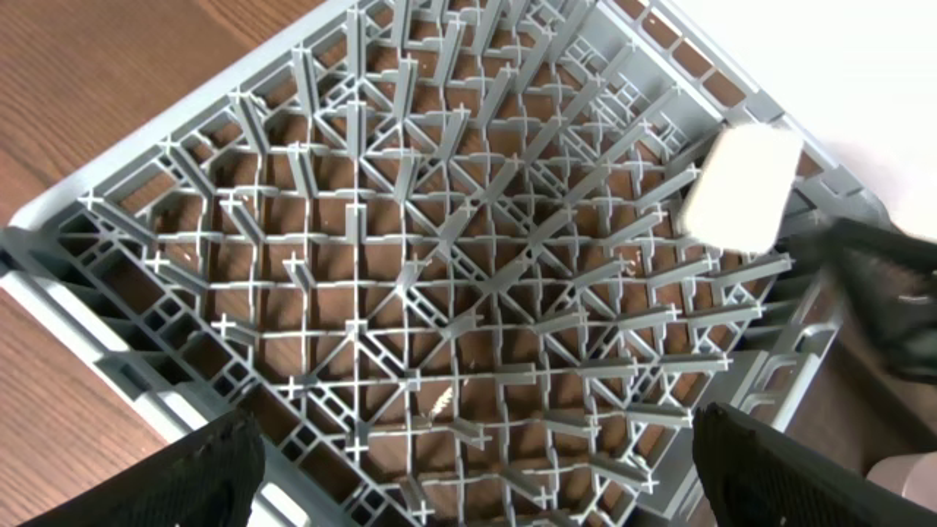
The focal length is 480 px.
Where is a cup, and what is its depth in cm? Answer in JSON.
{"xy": [744, 182], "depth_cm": 37.1}
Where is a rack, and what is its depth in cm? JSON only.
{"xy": [88, 278], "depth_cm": 33.4}
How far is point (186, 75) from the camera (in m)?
0.400
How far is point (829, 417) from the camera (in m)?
0.458
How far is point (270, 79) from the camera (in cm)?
39.2
